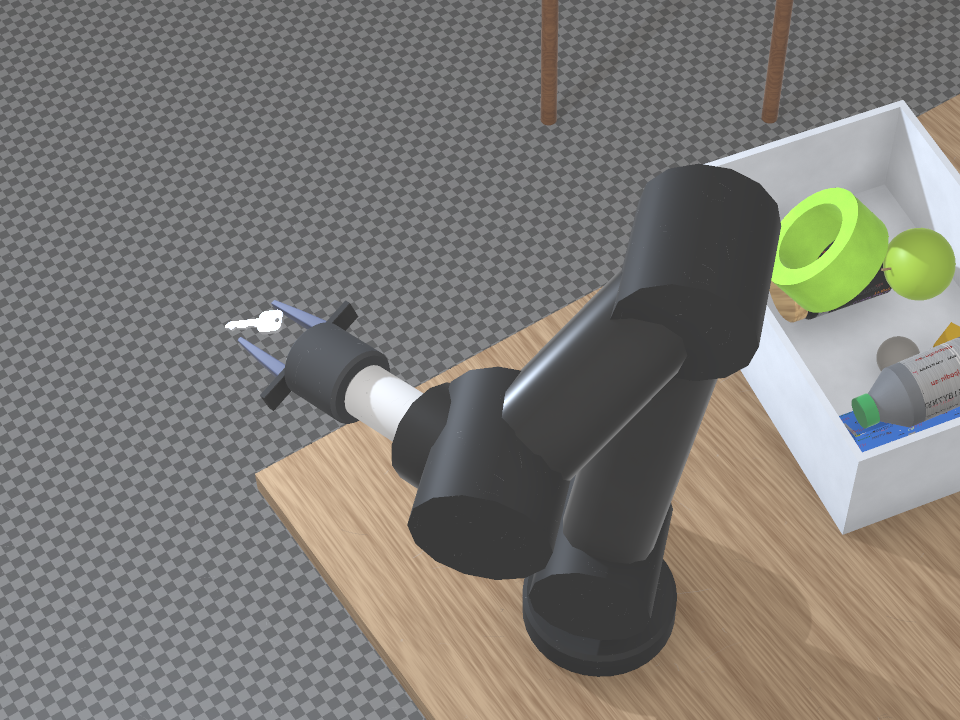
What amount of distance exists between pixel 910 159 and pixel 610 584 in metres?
0.646

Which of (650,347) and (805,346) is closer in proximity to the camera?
(650,347)

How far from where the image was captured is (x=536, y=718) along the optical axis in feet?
6.034

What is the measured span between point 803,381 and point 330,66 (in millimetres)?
1920

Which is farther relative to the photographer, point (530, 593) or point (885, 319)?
point (885, 319)

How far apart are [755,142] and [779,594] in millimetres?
1745

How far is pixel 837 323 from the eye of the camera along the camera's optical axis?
2.101 meters

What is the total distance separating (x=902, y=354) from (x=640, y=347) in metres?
0.632

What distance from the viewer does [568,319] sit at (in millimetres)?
2115

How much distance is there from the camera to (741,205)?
1.480 meters

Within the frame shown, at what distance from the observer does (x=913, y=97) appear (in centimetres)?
360.2

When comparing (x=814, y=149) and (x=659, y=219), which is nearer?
(x=659, y=219)

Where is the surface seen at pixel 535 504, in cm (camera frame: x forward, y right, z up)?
(146.0, 3.9, -10.2)

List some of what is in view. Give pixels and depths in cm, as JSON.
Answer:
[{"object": "key", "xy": [262, 323], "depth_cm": 166.8}]

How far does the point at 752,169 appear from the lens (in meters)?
2.104

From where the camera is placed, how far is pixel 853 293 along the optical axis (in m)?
1.967

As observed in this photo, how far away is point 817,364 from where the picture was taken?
207.0 cm

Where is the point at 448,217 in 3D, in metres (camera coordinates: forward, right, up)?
(3.452, -0.052, 0.237)
